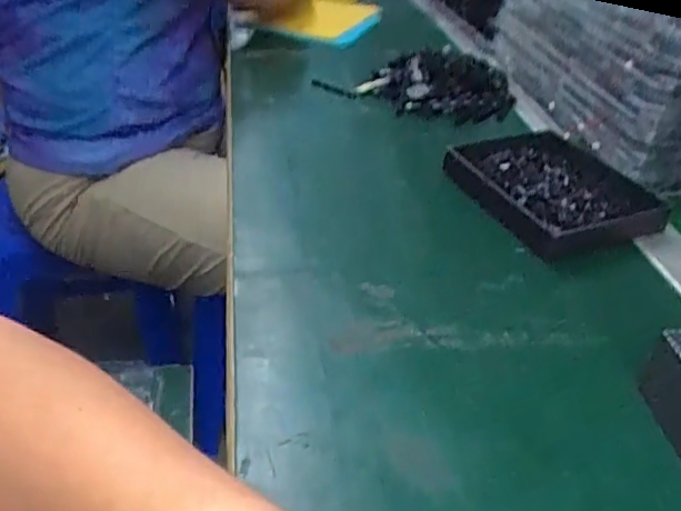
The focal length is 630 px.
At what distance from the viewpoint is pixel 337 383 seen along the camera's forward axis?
1.129 ft

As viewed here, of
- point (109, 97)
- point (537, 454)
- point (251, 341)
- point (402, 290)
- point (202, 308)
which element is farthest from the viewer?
point (202, 308)

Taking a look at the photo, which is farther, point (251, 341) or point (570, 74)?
point (570, 74)

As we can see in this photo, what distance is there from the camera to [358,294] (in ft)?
1.35

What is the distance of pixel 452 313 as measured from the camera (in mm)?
406

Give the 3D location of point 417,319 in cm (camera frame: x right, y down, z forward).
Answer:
(4.8, 4.0, 39.8)

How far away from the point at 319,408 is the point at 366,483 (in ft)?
0.15

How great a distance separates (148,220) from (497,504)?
56.4 cm

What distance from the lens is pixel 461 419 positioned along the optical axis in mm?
334

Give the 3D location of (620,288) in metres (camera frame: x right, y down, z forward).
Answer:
(0.190, 0.022, 0.439)

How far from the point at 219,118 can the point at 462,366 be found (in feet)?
2.09

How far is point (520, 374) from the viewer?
0.36 m

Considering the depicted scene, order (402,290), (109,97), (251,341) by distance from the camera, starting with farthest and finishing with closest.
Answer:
(109,97), (402,290), (251,341)

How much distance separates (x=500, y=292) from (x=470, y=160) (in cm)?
16.2

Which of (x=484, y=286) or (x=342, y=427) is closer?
(x=342, y=427)

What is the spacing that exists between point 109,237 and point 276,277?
473 millimetres

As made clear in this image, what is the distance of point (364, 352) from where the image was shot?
366mm

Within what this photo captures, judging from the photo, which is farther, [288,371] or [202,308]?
[202,308]

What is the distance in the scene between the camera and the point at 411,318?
39.7 centimetres

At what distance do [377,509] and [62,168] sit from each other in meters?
0.65

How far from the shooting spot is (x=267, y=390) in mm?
341

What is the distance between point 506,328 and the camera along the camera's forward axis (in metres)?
0.39

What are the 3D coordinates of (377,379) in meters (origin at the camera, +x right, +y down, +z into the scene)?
(0.020, 0.068, 0.348)
